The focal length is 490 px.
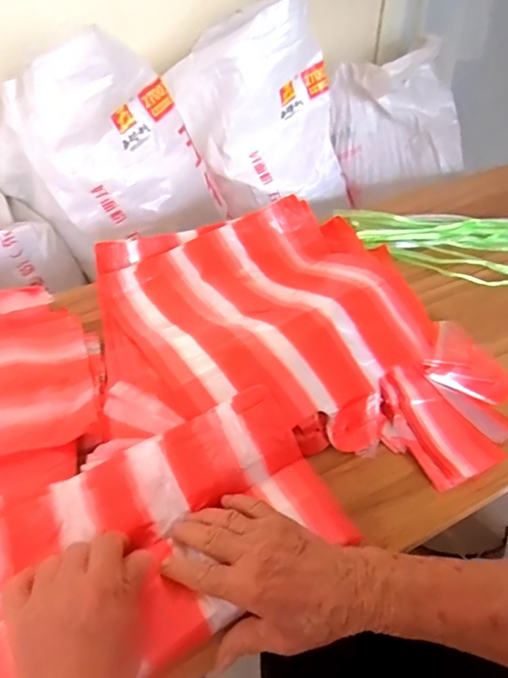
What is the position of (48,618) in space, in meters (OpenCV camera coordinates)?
(-0.132, 0.179, 0.310)

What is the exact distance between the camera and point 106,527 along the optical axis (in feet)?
1.324

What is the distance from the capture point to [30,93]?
0.653 metres

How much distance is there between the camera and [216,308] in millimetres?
567

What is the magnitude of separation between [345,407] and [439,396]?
4.33 inches

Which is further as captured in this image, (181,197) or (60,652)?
(181,197)

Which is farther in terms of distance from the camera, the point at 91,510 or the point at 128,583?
the point at 91,510

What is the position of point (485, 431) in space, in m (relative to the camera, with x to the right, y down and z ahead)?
(0.233, 0.093, 0.490)

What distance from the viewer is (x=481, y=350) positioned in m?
0.542

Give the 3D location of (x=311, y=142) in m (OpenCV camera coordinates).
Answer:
(0.110, -0.375, 0.927)

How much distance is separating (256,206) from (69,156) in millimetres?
368

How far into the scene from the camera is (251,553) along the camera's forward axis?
35.1 cm

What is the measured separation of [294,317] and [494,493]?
25.4cm

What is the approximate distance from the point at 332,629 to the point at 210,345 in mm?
269

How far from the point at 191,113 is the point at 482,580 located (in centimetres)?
86.1

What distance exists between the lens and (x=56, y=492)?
40.7cm

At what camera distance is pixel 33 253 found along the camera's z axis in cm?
75.9

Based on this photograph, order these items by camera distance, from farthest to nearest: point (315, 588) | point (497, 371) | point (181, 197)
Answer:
point (181, 197), point (497, 371), point (315, 588)

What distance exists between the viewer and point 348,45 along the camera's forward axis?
104.1 cm

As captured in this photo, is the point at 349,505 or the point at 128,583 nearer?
the point at 128,583

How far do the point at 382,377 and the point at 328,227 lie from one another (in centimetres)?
28.4

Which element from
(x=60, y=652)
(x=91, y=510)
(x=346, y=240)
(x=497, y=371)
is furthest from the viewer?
(x=346, y=240)

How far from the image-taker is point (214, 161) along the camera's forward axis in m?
0.935
